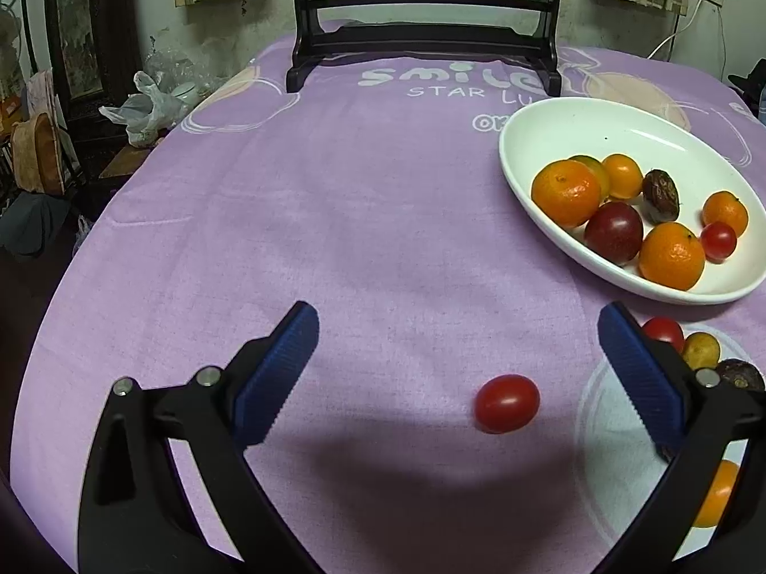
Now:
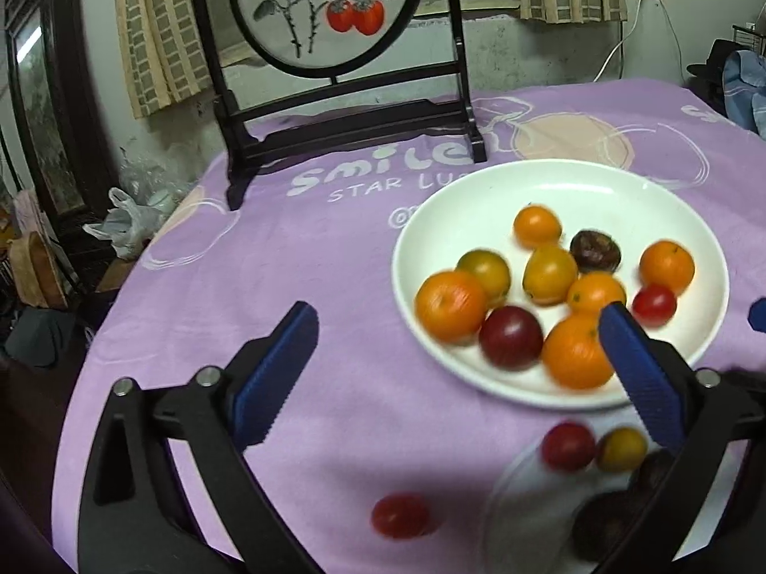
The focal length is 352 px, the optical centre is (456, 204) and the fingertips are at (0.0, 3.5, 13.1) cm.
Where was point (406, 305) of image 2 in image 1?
[520, 186]
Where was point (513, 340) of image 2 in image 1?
[621, 233]
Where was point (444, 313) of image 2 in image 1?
[566, 194]
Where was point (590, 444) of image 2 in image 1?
[679, 339]
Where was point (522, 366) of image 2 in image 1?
[620, 261]
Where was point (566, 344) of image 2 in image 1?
[668, 242]
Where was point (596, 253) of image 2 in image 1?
[663, 196]
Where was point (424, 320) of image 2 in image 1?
[541, 200]
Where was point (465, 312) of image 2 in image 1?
[582, 199]
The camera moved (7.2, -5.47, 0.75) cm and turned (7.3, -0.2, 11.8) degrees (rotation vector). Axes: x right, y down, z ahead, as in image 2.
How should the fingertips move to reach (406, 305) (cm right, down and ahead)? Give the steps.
Match in image 1: (520, 186)
Lens distortion: small
Corrected for the turn = (520, 186) rotated by (-7.3, 0.2, -11.8) degrees = (521, 218)
Disparity in x = 521 - 406 = 115 px
Pixels from centre = 521 - 456 = 65 px
Depth = (focal length * move right - pixels from centre * move ahead) / disparity = (352 * 7.2 - 65 * 0.75) / 115 = (2534.4 - 48.75) / 115 = 2485.65 / 115 = 21.6 cm
Right of the camera ~ -3.2 cm
Down from the camera ~ 6.5 cm
Offset = (right, down, depth) - fingertips = (-3.2, 6.5, 21.6) - (0.0, 3.5, 13.1) = (-3.2, 3.0, 8.5) cm
Between the fingers? no
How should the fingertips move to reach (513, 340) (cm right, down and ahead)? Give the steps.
Match in image 1: (621, 233)
Lens distortion: too large to triangulate
Estimated depth ~ 18.0 cm
Right of the camera ~ 3.1 cm
Down from the camera ~ 7.4 cm
Offset = (right, down, depth) - fingertips = (3.1, 7.4, 18.0) - (0.0, 3.5, 13.1) = (3.1, 3.9, 4.9) cm
Between the fingers? no
